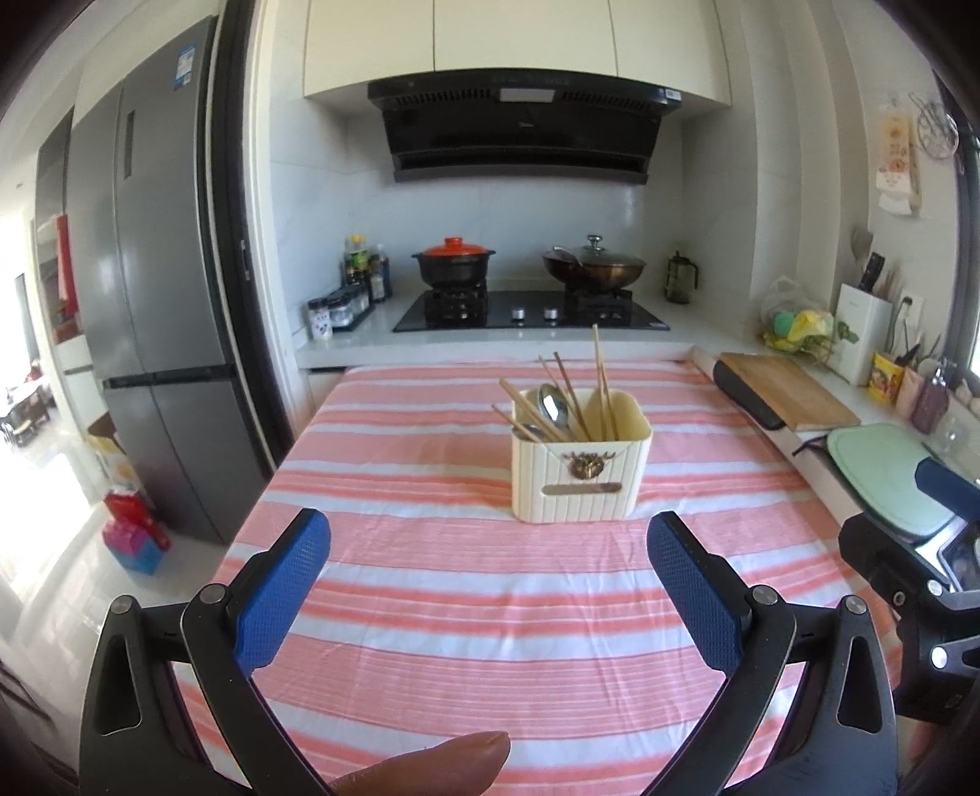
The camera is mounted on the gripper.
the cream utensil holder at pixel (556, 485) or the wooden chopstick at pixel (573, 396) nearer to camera the cream utensil holder
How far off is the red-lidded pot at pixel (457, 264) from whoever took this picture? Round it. 101 centimeters
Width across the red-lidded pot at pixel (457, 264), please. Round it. 20 centimeters
